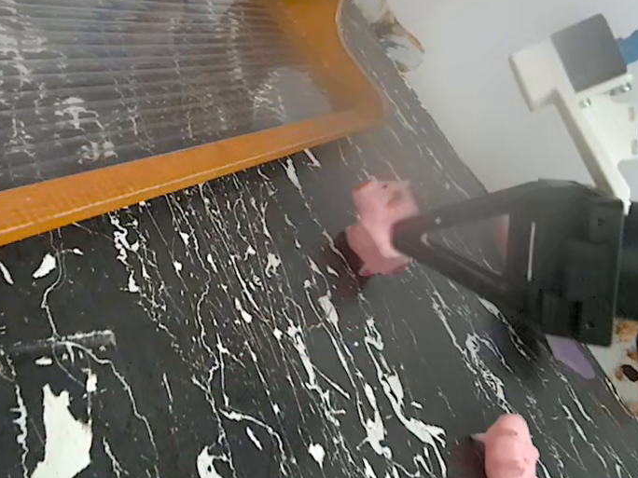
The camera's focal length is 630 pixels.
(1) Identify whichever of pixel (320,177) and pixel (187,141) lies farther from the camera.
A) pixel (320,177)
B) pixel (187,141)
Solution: A
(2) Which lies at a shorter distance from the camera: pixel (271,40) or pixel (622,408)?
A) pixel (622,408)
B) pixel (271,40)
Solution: B
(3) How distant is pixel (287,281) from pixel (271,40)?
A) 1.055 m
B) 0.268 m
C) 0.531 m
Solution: B
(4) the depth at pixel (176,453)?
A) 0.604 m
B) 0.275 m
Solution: B
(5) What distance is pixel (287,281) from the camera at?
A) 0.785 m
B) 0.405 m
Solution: B
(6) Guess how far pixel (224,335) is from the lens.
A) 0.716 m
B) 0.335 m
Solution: B
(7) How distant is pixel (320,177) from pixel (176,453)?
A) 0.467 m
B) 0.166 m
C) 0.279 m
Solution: C
